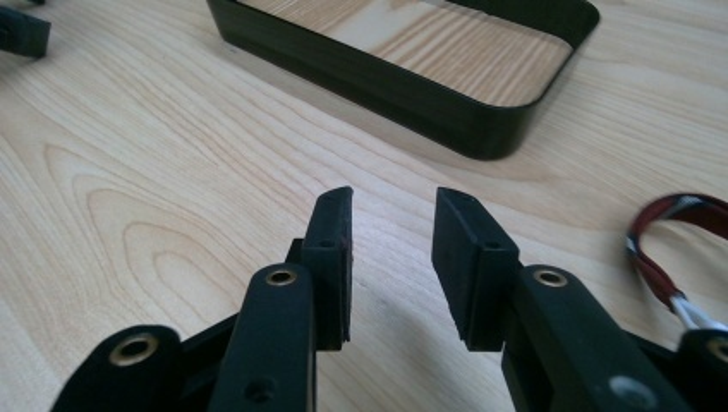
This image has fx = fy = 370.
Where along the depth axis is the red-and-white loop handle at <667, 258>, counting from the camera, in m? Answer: Approx. 0.135 m
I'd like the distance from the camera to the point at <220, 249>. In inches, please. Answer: Approx. 5.7 in
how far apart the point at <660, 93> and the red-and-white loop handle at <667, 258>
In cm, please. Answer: Approx. 9.7 cm
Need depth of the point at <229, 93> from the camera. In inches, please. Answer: Approx. 7.9 in
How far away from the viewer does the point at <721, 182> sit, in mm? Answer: Approx. 153 mm
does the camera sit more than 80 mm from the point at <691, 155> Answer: Yes
